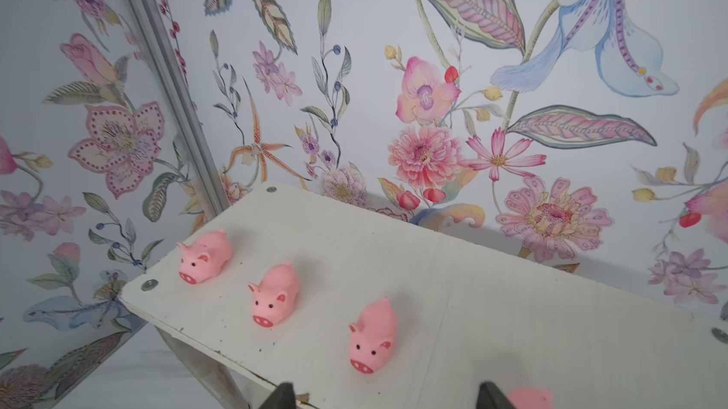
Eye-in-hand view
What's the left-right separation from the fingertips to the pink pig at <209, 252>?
left: 15.2cm

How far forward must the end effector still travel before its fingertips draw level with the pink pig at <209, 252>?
15.2cm

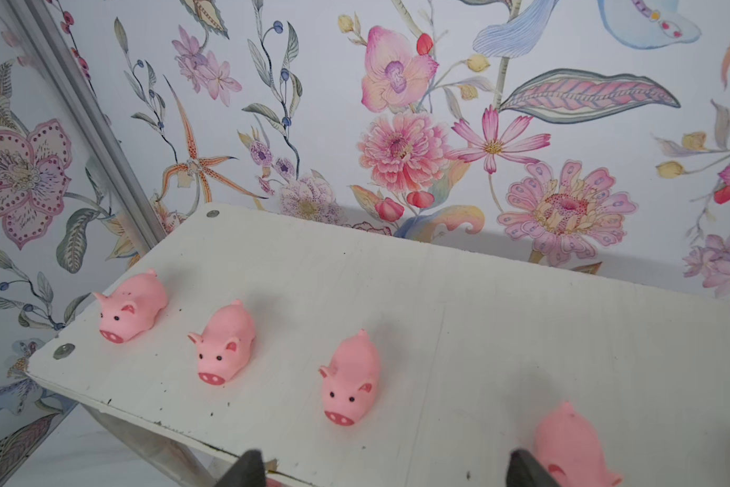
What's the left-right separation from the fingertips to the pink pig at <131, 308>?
left: 16.9cm

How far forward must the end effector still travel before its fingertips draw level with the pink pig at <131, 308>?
13.4cm

